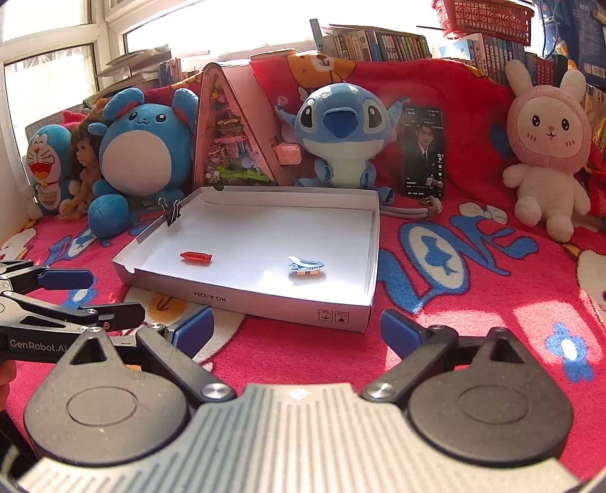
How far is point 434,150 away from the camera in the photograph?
42.9 centimetres

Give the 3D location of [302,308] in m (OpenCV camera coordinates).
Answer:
(0.003, 0.057, 0.237)

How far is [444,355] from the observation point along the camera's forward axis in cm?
7.1

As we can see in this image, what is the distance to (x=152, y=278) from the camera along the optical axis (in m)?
0.28

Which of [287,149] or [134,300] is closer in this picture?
[134,300]

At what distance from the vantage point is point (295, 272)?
0.31 metres

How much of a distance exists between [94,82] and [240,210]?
820mm

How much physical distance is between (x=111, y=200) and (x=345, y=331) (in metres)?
0.42

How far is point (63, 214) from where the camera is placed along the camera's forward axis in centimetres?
48.4

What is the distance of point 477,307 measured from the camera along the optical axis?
239 millimetres

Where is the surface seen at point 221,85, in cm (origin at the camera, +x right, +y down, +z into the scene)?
(-12.0, -24.0, 37.6)

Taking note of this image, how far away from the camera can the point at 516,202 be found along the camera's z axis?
378 millimetres

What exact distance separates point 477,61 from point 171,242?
0.60 m

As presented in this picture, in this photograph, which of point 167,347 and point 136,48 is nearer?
point 167,347

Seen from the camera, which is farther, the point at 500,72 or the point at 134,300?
the point at 500,72

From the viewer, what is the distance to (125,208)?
420 millimetres

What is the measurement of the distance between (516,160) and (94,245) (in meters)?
0.76
